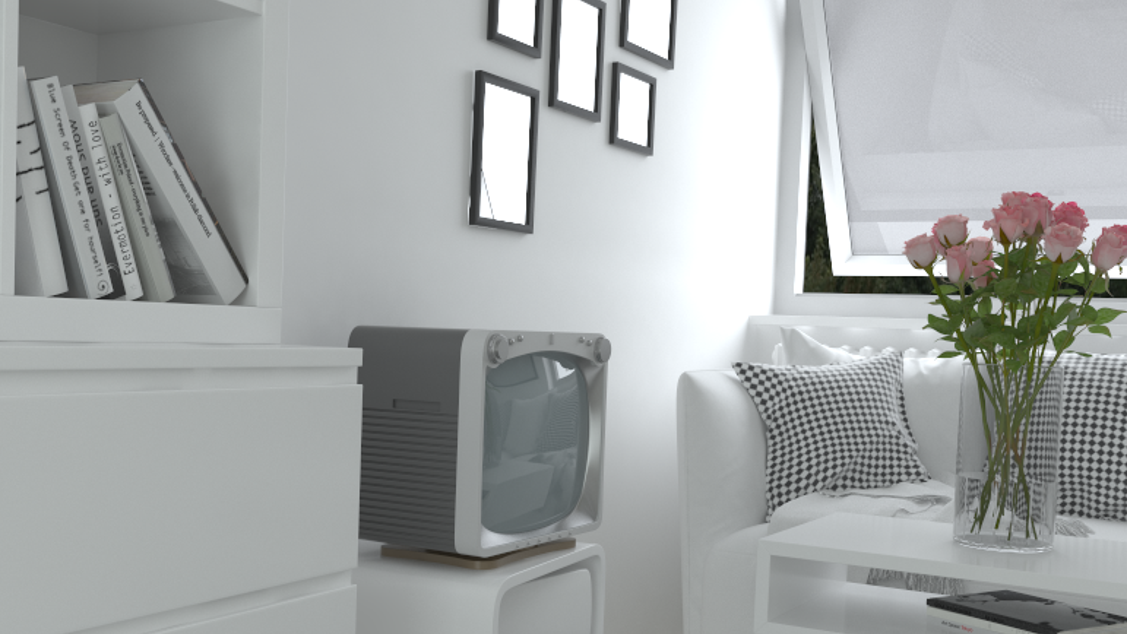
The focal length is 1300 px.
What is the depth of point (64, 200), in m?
1.388
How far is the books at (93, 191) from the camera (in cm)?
147.3
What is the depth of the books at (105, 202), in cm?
150.0
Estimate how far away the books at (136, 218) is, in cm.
153.1
